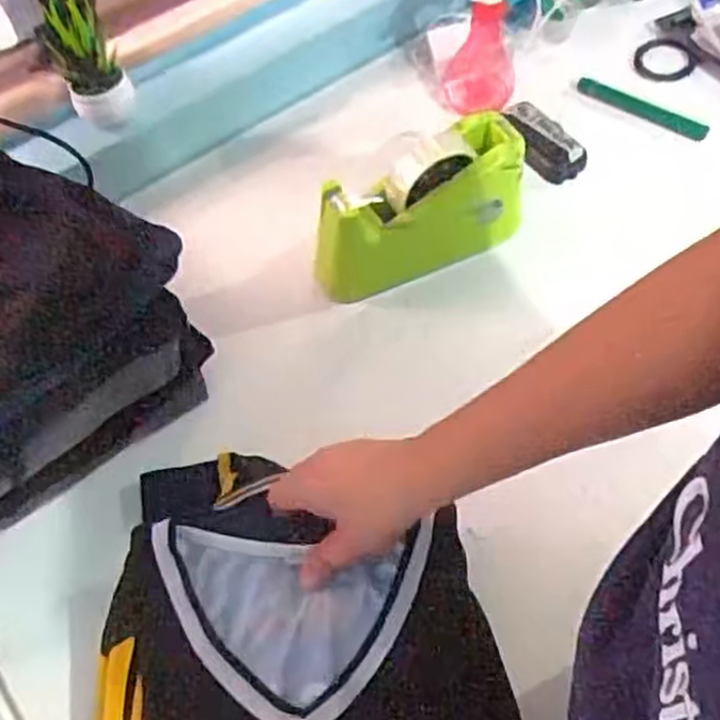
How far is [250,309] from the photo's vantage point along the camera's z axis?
2.459 feet

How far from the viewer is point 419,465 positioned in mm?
465

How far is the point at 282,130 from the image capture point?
86.7cm

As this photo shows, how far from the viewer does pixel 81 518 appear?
62.4 cm

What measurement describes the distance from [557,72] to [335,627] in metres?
0.652

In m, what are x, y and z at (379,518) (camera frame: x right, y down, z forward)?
(0.012, 0.097, 0.475)

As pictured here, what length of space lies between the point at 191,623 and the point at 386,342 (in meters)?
0.317

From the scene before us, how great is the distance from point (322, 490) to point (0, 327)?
27.6 cm

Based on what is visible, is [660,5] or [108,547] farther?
[660,5]

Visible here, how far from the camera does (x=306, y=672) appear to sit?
484 millimetres

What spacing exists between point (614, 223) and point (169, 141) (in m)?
0.456

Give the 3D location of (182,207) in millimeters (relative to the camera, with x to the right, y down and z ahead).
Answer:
(-178, -152, 806)

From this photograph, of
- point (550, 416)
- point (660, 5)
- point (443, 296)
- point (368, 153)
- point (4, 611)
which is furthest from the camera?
point (660, 5)

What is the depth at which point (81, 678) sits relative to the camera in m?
0.566

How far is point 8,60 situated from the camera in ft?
2.398

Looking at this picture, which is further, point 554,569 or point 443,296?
point 443,296

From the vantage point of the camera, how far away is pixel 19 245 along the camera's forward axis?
1.892 ft

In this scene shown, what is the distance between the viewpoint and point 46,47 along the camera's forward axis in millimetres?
724

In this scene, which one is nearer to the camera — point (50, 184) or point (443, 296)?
point (50, 184)

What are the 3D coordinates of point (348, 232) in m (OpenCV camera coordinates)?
(-0.010, -0.109, 0.688)

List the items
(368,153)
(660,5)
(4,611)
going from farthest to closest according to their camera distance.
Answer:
1. (660,5)
2. (368,153)
3. (4,611)

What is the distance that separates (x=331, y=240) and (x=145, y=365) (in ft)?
0.626

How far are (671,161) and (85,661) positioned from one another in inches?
28.30
